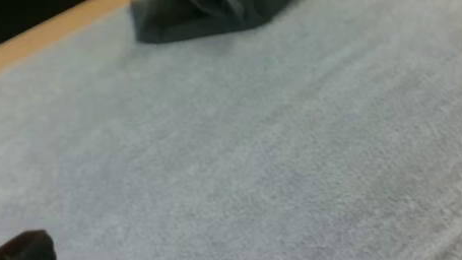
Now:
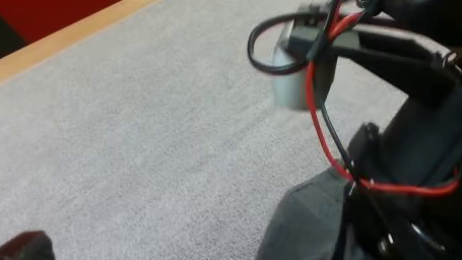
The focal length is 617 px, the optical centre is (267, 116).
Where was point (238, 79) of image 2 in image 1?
[314, 27]
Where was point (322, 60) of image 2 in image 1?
moved
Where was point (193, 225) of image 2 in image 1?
[268, 178]
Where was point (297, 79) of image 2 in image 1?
moved
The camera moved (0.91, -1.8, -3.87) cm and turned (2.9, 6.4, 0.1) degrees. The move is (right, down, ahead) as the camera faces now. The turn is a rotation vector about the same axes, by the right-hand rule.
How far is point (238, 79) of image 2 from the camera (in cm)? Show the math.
In image 1: (314, 27)
Lens distortion: small
Corrected for the turn = (314, 27) rotated by (-2.9, -6.4, -0.1) degrees = (245, 59)
Disparity in y = 59 - 79 = -20 px
Pixels from centre = 59 - 116 = -57 px
Depth = (focal length * move down - pixels from centre * move ahead) / disparity = (617 * (-1.8) - (-57) * (-3.87)) / (-20) = (-1110.6 - 220.59) / (-20) = -1331.19 / (-20) = 66.6 cm
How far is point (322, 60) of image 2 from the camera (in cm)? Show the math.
In image 1: it moved, so can't triangulate
Estimated depth ~ 21.4 cm
